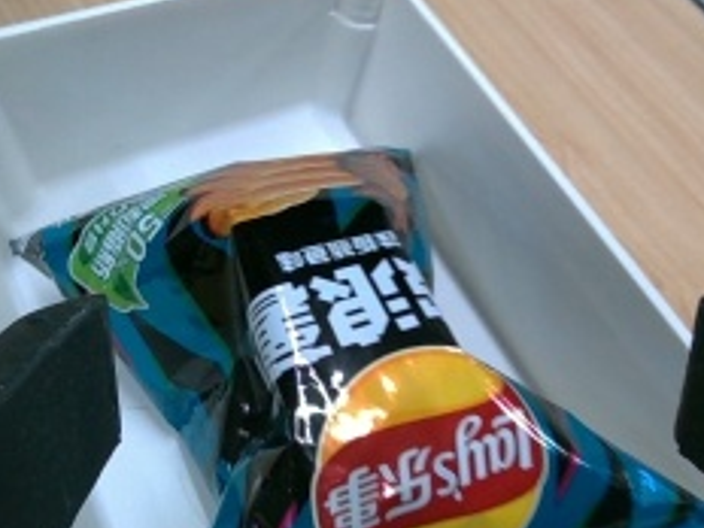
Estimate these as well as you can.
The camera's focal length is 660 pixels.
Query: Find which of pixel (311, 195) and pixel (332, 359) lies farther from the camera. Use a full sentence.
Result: In this photo, of pixel (311, 195) and pixel (332, 359), the more distant one is pixel (311, 195).
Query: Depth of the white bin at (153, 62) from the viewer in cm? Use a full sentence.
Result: Measured from the camera, the white bin at (153, 62) is 26.3 centimetres away.
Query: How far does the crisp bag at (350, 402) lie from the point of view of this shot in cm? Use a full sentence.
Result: From where the picture was taken, the crisp bag at (350, 402) is about 14.7 centimetres away.
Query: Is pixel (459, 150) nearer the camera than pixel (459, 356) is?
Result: No
